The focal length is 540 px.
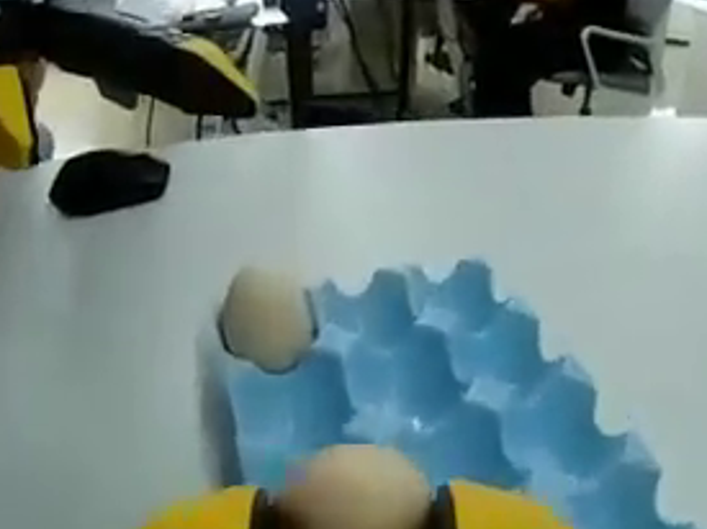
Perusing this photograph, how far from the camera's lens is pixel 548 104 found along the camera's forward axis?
194.6cm

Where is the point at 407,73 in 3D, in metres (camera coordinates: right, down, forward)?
(0.184, -0.648, 1.748)

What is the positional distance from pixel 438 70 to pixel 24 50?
8.522 ft

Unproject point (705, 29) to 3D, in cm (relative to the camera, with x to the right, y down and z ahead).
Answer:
(200.6, -130.6, 237.7)

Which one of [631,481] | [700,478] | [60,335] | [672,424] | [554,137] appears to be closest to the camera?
[631,481]

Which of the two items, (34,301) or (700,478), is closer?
(700,478)

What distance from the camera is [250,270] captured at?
0.781 ft

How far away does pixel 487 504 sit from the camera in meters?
0.098

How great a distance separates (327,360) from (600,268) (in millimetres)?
212

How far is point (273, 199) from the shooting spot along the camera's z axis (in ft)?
1.309

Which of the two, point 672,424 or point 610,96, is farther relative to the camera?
point 610,96

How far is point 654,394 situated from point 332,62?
2.605 m

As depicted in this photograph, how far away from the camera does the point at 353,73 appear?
2558 millimetres

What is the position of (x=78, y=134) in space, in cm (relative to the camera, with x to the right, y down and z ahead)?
(-134.2, -61.7, 233.8)

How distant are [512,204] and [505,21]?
1.798 meters

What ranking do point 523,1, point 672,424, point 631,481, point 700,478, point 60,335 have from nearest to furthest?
point 631,481 < point 700,478 < point 672,424 < point 60,335 < point 523,1

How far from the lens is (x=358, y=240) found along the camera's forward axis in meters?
0.356

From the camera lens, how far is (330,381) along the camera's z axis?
0.216 meters

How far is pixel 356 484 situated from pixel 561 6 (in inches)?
79.19

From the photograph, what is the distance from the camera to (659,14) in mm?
1605

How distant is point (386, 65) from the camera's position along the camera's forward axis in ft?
7.817

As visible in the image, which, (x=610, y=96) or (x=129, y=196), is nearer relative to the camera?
(x=129, y=196)

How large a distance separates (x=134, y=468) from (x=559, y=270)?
0.272 m
